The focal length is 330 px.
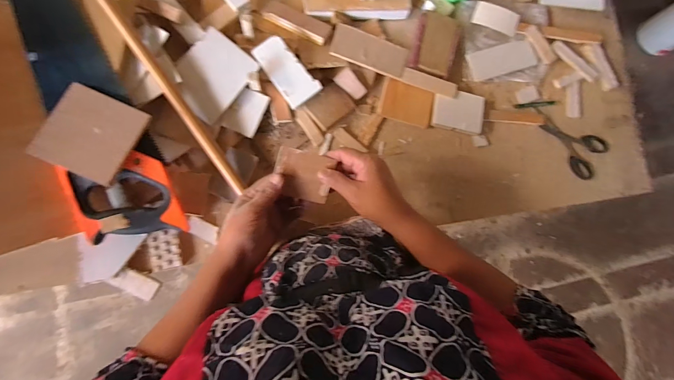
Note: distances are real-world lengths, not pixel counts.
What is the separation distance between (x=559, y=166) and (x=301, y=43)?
479 millimetres

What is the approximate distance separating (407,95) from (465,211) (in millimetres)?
210

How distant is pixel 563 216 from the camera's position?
143.0 centimetres

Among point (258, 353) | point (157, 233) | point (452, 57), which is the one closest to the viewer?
point (258, 353)

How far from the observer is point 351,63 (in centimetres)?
51.5

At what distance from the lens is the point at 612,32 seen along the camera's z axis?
0.617 m

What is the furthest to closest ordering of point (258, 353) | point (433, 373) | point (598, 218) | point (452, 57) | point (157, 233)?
point (598, 218), point (452, 57), point (157, 233), point (258, 353), point (433, 373)

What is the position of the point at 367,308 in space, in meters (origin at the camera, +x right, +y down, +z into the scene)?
(0.025, 0.099, 0.272)

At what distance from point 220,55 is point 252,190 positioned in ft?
0.695

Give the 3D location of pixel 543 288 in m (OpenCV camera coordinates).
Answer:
(0.854, 0.407, 1.345)

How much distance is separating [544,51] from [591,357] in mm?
506

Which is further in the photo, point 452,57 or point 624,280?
point 624,280

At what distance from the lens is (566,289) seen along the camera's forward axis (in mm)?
1379

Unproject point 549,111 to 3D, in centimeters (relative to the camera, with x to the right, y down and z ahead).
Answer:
(37.5, -13.9, 57.5)

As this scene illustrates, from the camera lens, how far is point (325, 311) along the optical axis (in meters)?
0.298

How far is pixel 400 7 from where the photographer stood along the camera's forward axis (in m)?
0.532

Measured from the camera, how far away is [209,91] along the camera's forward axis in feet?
1.536

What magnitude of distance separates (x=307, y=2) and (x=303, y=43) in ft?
0.218

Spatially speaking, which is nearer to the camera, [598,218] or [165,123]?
[165,123]

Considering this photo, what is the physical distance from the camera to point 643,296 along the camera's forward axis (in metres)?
1.428

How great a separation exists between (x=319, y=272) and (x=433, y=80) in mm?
365

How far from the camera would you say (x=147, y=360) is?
0.335 m

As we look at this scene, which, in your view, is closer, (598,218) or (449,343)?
(449,343)
